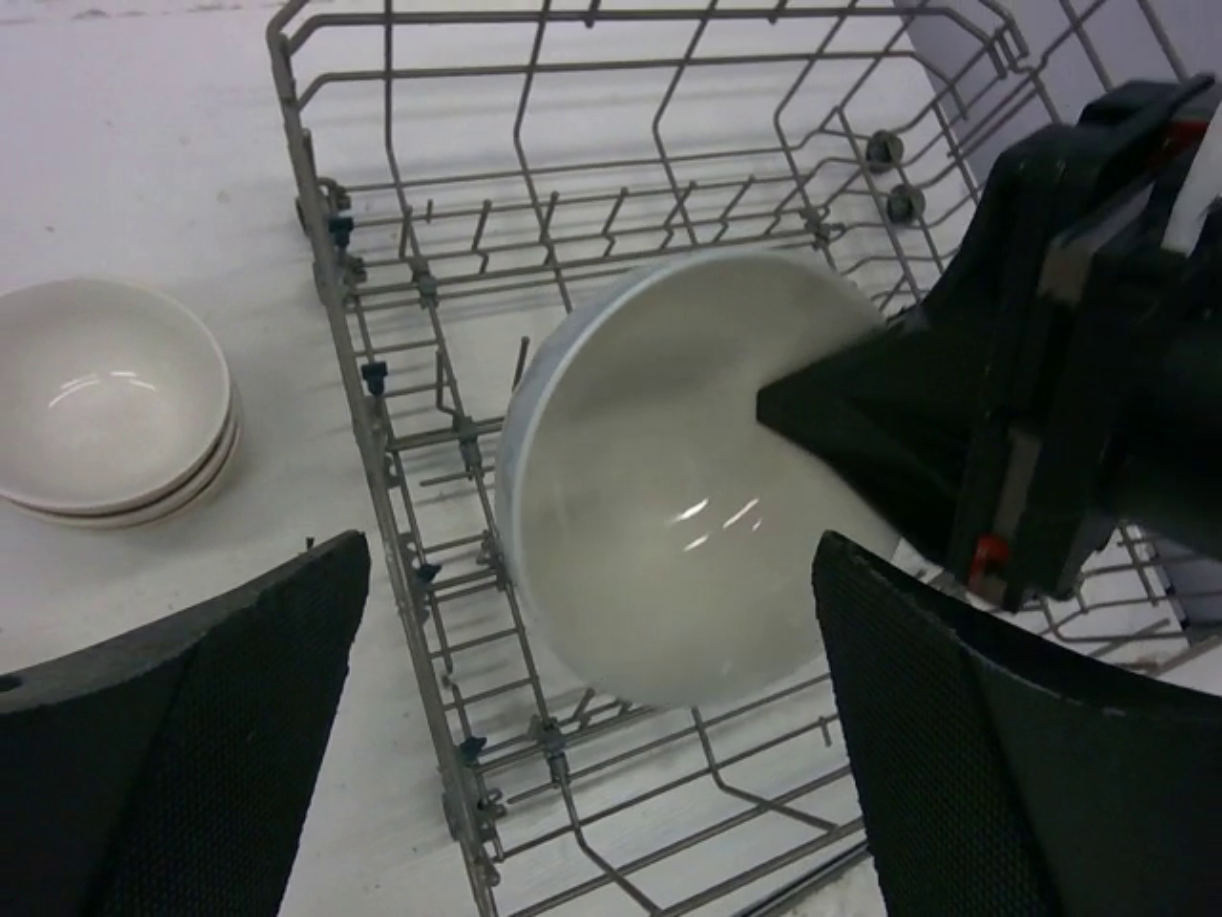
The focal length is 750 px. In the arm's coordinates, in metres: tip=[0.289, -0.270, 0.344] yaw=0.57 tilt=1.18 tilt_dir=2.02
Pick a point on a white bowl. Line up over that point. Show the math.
White bowl: at (659, 520)
Where the gripper would land: (540, 613)
Error right in the picture ≈ 0.039 m
Error up in the picture ≈ 0.032 m
Picture right, in the arm's axes = (cos(yaw), sin(yaw)) = (cos(0.57), sin(0.57)) = (0.842, 0.540)
Picture up, in the arm's axes = (-sin(yaw), cos(yaw)) = (-0.540, 0.842)
Move = error right · picture right + error up · picture up = 0.039 · (0.842, 0.540) + 0.032 · (-0.540, 0.842) = (0.016, 0.048) m
Target = tip + move = (0.289, -0.270) + (0.016, 0.048) = (0.305, -0.222) m
Distance to move = √(0.016² + 0.048²) = 0.051 m
Lined up before the move (within 0.02 m)? 0.051 ≥ 0.02, so no
